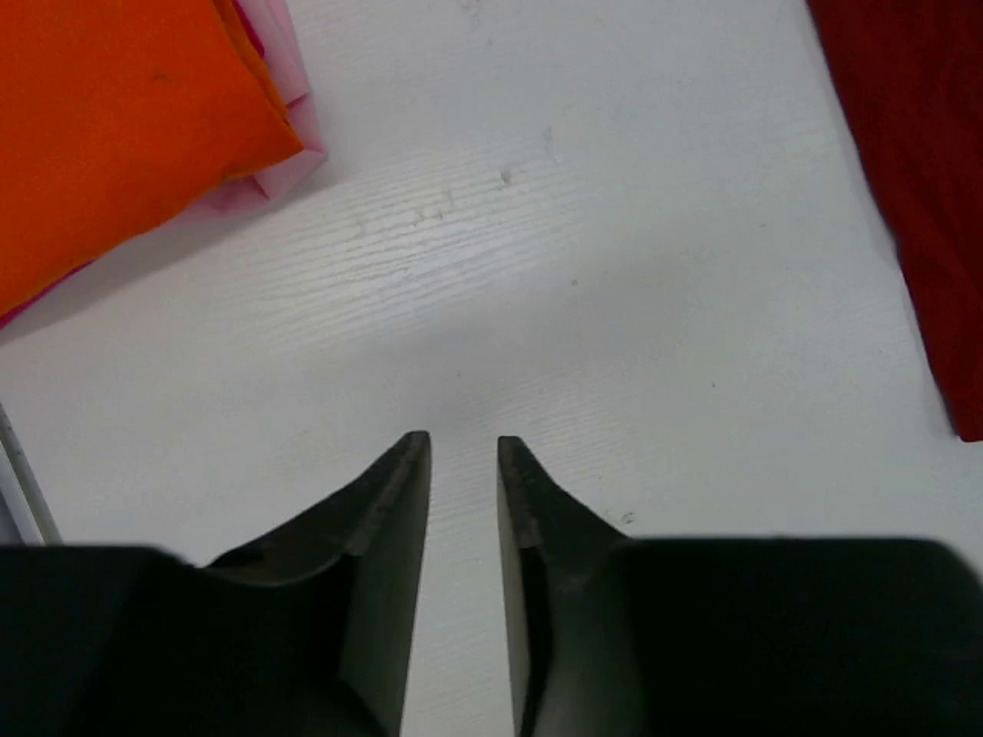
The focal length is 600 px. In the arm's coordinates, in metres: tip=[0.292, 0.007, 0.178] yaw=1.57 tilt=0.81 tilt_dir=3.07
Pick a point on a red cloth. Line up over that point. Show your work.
Red cloth: at (902, 57)
Where the gripper would land: (452, 387)
Offset right in the image ≈ 0.222 m
Offset up in the image ≈ 0.164 m
Image right, in the arm's axes = (cos(yaw), sin(yaw)) = (cos(1.57), sin(1.57)) = (0.001, 1.000)
Image up, in the arm's axes = (-sin(yaw), cos(yaw)) = (-1.000, 0.001)
Move = offset right · image right + offset up · image up = 0.222 · (0.001, 1.000) + 0.164 · (-1.000, 0.001) = (-0.164, 0.222) m
Target = tip + move = (0.292, 0.007) + (-0.164, 0.222) = (0.128, 0.229) m
Length of the move = √((-0.164)² + 0.222²) = 0.276 m
Lined up before the move (within 0.02 m)? 0.276 ≥ 0.02, so no
